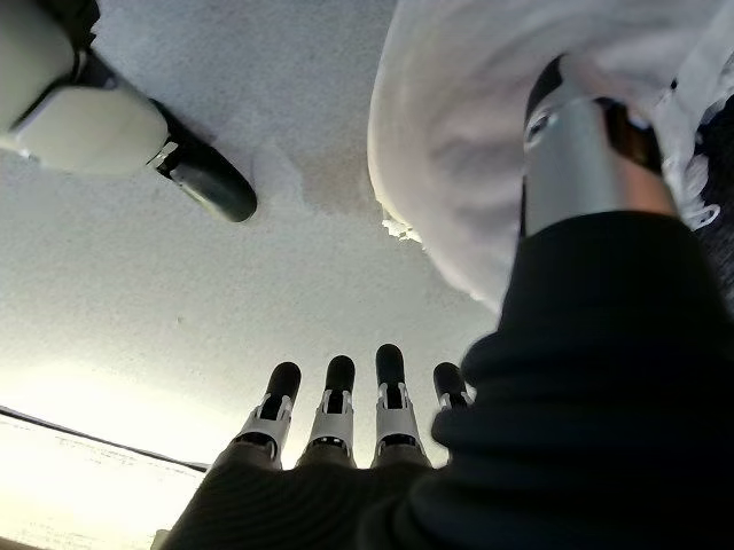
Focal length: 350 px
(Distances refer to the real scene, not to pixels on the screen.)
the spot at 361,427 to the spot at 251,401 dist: 0.187 m
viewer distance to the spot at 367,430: 0.598 m
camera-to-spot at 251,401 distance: 0.557 m
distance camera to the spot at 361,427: 0.597 m
